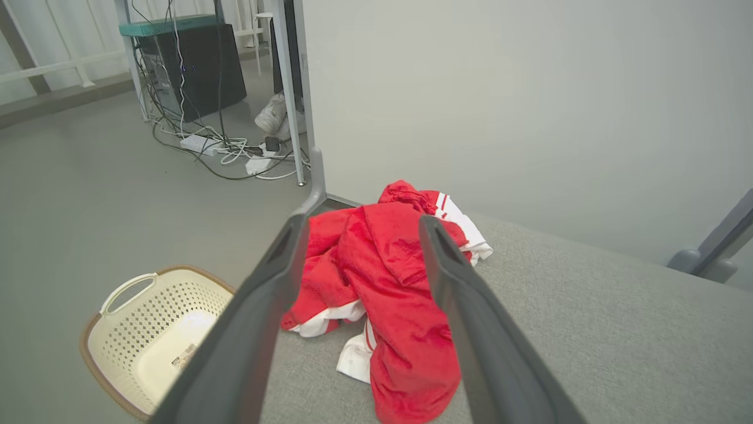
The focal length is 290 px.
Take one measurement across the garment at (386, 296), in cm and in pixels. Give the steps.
True span: about 21.3 cm
Opposite edges: (363, 382), (415, 189)
Span in pixels = sqrt((415 - 363)^2 + (382 - 189)^2) = 200 px
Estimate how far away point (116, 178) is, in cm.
125.3
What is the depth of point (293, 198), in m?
1.12
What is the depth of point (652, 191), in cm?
56.6
